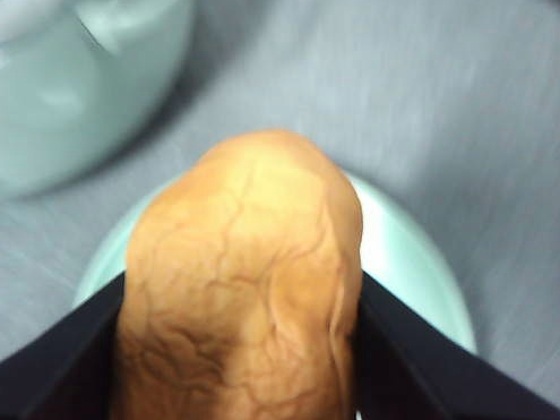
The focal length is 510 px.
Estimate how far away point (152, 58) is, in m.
0.282
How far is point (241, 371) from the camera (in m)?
0.080
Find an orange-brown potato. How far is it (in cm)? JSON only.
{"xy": [238, 317], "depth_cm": 8.2}
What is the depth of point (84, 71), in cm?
24.8
